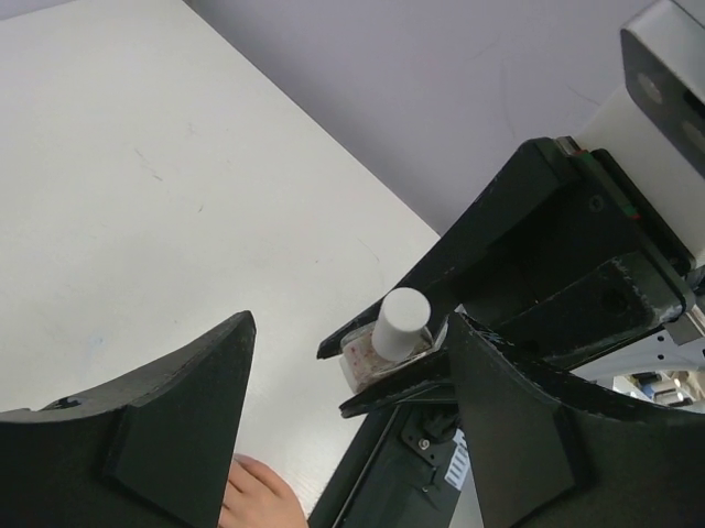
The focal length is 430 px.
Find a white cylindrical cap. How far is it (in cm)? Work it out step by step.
Pixel: (404, 312)
Endpoints: (379, 314), (420, 333)
Apparent size = √((420 − 379)² + (333 − 314)²) = 45 px
True size ≈ 1.5 cm
Distance from the camera = focal length × true size ÷ apparent size = 430 × 1.5 ÷ 45 = 14.3 cm
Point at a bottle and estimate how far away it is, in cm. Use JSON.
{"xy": [378, 347], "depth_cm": 16.3}
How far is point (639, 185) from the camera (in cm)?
14.3
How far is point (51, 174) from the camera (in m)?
0.50
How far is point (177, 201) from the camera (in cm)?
56.4
